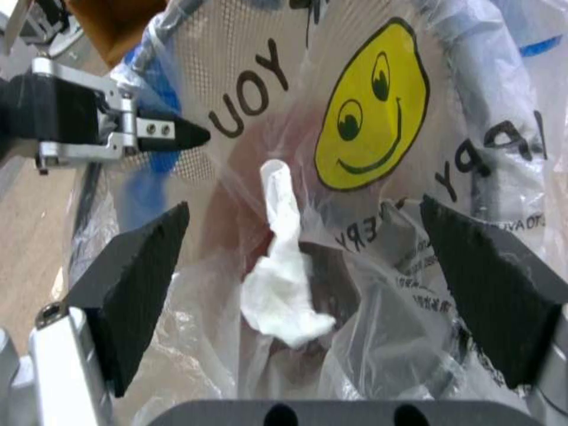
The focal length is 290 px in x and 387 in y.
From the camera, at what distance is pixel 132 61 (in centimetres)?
19.7

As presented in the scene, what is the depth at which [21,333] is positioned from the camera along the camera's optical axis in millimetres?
768

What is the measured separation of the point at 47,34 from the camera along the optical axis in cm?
196.4

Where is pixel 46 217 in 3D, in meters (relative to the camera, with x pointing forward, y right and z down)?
(1.000, -0.833, 0.016)

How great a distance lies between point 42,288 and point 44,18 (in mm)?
1859

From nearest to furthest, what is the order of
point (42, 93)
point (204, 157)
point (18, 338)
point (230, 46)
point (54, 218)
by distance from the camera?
point (42, 93) < point (230, 46) < point (204, 157) < point (18, 338) < point (54, 218)

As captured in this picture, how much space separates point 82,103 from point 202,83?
0.08 meters

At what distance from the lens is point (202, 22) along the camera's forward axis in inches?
7.85

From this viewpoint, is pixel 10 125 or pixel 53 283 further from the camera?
pixel 53 283

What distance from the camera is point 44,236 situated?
0.95 metres

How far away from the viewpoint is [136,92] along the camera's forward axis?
20.0 centimetres

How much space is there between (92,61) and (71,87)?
5.799 ft

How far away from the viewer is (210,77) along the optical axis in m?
0.22

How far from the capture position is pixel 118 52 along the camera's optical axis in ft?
4.35

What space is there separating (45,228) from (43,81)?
42.33 inches

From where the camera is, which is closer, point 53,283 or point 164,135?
point 164,135

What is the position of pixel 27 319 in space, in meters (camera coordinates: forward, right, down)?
(0.790, -0.710, 0.225)

